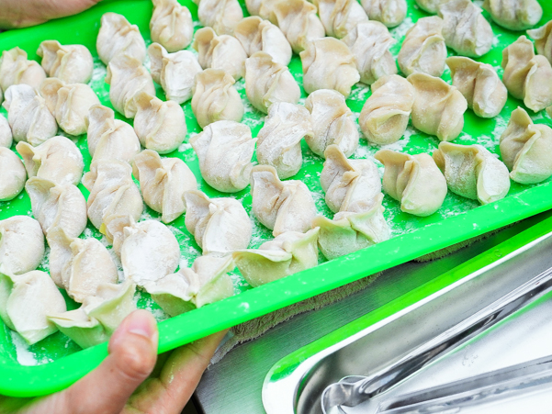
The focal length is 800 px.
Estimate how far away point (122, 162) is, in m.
0.532
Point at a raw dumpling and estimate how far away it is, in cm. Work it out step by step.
Location: (278, 257)
Opposite edges: (239, 271), (316, 244)
Size in the image = sqrt((316 - 239)^2 + (271 - 244)^2) = 82 px
Real size ≈ 4.7 cm
Distance from the camera = focal length * real size / size in the image = 800 * 4.7 / 82 = 45.9 cm
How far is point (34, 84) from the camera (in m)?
0.602
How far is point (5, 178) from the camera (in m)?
0.537
